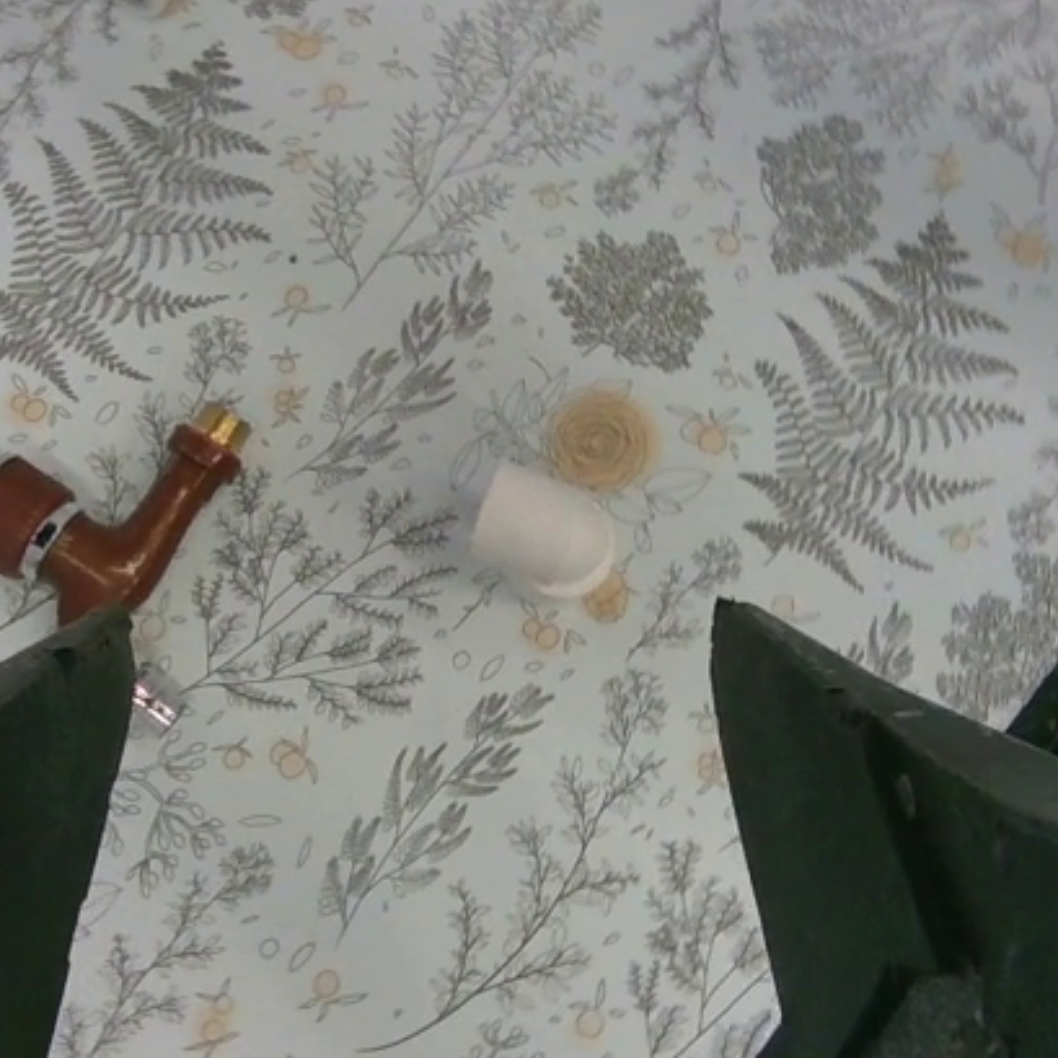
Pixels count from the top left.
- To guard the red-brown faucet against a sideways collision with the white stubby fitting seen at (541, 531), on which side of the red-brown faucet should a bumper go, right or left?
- right
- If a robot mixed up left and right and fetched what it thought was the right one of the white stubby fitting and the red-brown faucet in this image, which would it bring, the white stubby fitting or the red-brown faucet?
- the red-brown faucet
